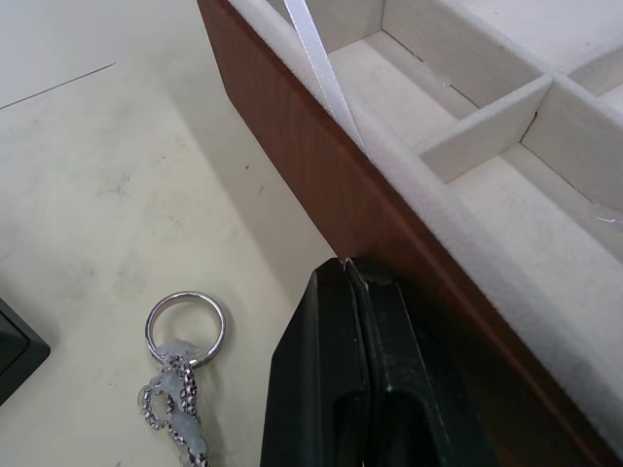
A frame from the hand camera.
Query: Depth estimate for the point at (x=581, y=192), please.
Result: 4.6 inches
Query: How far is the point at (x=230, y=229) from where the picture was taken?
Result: 5.0 inches
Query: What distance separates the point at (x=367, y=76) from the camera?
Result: 5.9 inches
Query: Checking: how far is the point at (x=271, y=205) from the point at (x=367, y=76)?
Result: 2.6 inches
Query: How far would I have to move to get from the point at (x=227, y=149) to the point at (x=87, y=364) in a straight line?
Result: 3.3 inches
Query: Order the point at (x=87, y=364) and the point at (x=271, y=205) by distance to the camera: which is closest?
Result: The point at (x=87, y=364)
